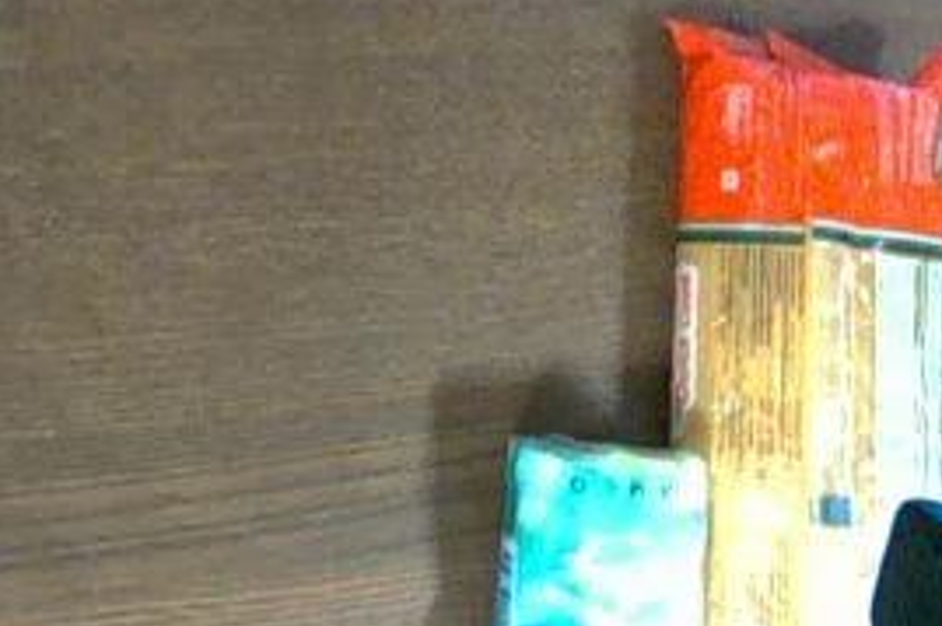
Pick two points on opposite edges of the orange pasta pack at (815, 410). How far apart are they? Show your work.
True span ≈ 7.6 cm
Edges: (673, 409), (940, 411)
Span in pixels = √((940 − 673)² + (411 − 409)²) = 267 px
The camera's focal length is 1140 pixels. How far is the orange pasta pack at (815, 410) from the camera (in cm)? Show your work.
Depth = focal length × true span / span in pixels = 1140 × 7.6 / 267 = 32.4 cm
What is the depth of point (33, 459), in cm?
31.7
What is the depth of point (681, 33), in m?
0.36
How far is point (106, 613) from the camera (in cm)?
31.6
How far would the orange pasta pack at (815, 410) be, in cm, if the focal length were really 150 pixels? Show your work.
Depth = focal length × true span / span in pixels = 150 × 7.6 / 267 = 4.3 cm
